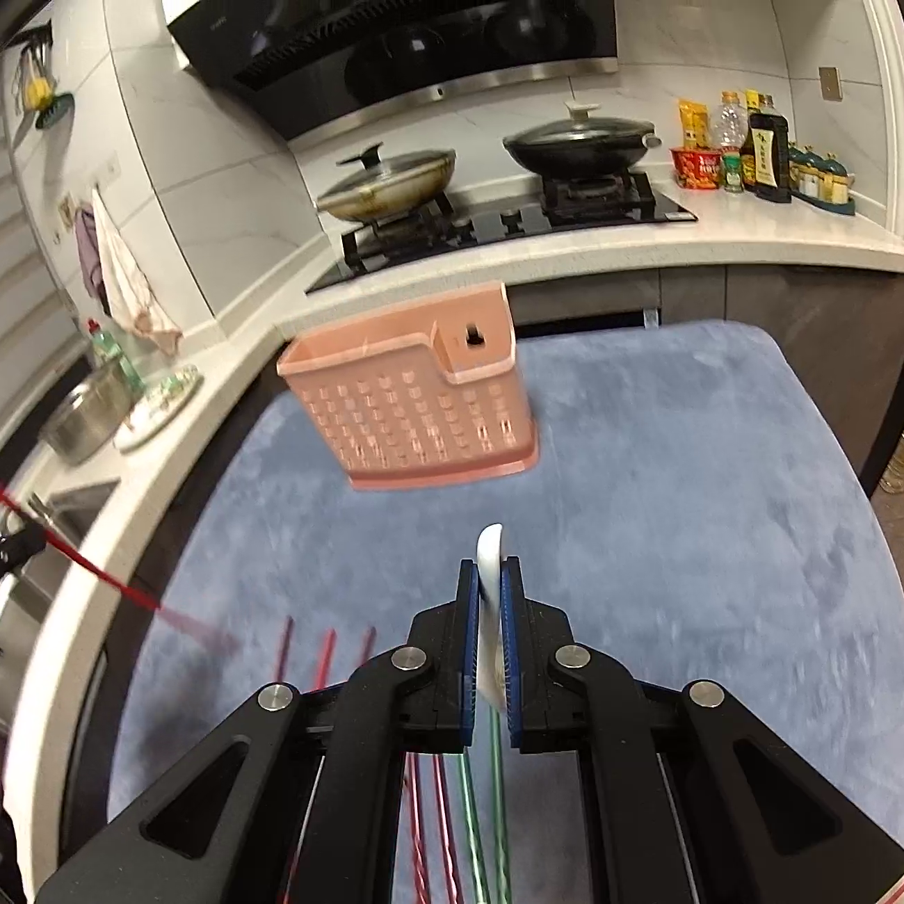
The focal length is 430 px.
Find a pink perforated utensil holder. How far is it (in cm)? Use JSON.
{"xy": [419, 411], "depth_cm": 32.6}
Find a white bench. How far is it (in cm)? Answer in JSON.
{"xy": [161, 488], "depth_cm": 43.6}
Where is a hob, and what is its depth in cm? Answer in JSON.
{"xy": [509, 220], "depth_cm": 67.9}
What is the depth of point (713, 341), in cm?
43.3
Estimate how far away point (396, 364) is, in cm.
29.3
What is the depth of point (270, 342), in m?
0.675
